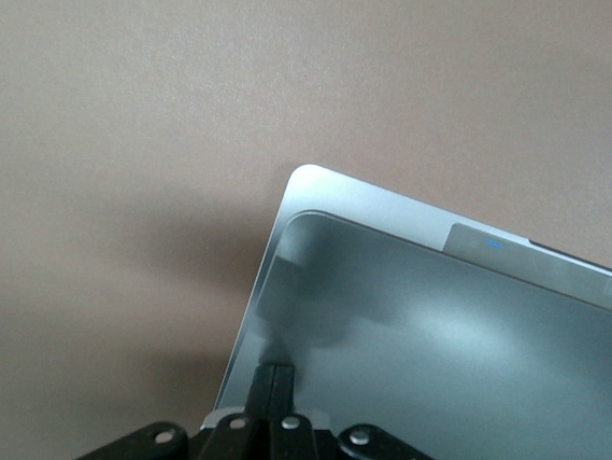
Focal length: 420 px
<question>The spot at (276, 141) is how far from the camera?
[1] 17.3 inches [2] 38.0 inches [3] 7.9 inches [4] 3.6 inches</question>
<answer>3</answer>
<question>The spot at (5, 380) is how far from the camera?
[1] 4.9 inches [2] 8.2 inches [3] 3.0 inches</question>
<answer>2</answer>
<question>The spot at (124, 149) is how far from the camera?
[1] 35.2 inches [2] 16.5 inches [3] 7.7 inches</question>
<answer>3</answer>
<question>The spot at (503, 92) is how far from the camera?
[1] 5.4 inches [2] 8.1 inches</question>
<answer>2</answer>
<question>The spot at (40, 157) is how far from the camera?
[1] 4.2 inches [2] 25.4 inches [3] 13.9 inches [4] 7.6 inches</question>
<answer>4</answer>
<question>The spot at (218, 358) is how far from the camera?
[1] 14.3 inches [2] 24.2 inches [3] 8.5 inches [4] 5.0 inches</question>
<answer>3</answer>
